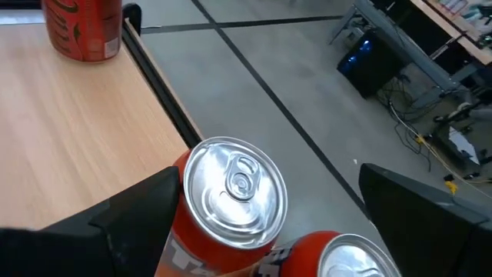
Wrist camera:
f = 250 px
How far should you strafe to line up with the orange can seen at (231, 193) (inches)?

Left: 0.7 in.

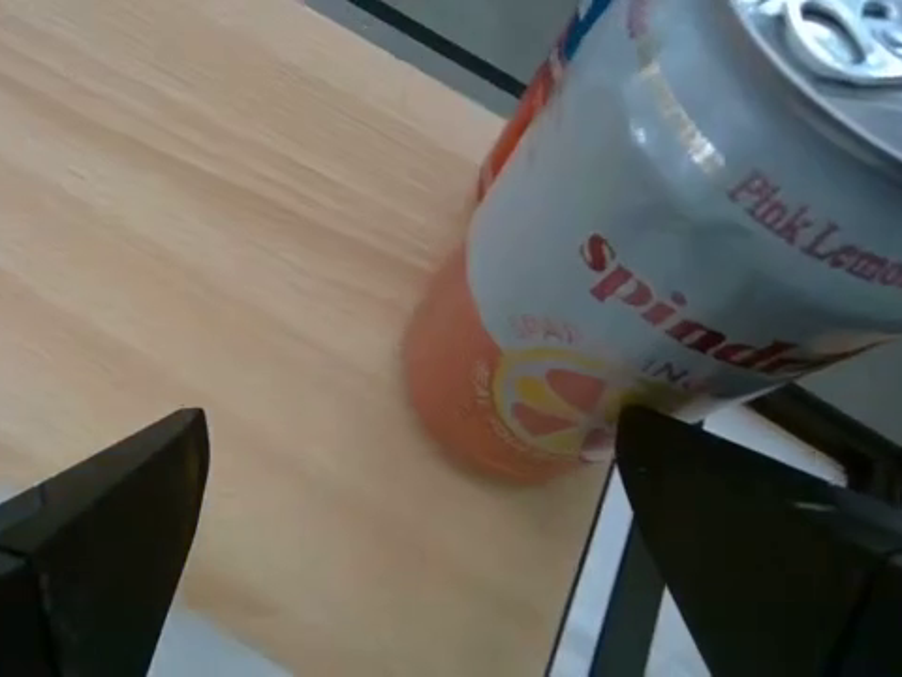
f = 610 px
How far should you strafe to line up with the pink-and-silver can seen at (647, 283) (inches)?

Right: 1.2 in.

